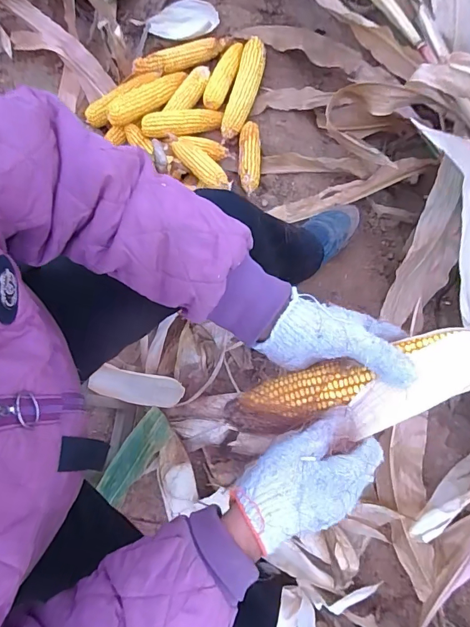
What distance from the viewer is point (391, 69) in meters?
0.867

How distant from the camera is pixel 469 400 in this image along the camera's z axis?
86.4 cm

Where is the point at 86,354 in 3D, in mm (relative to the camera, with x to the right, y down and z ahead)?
(-189, 54, 514)

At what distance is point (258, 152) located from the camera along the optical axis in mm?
892

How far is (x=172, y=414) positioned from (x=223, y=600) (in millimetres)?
554

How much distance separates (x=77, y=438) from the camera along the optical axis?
15.42 inches

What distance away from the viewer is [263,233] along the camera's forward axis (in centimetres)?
54.0

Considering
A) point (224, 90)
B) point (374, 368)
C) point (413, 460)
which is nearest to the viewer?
point (374, 368)

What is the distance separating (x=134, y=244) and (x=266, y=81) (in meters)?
0.761

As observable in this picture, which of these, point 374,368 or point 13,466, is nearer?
point 13,466

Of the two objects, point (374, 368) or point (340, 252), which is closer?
point (374, 368)

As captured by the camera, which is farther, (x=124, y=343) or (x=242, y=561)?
(x=124, y=343)

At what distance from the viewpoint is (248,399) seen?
0.395 metres

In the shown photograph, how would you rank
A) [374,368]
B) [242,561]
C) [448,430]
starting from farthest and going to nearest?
[448,430], [374,368], [242,561]

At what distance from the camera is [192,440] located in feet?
2.641

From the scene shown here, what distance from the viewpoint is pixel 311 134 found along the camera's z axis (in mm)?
923

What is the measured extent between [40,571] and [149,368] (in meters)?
0.443

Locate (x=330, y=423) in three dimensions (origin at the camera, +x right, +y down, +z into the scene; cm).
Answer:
(7.8, 9.3, 34.9)

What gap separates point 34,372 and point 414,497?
2.157ft

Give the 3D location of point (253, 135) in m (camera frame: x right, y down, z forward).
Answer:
(0.034, -0.370, 0.897)

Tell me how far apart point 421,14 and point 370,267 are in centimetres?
43.9

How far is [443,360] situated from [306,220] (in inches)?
21.23

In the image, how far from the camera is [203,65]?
0.967 meters
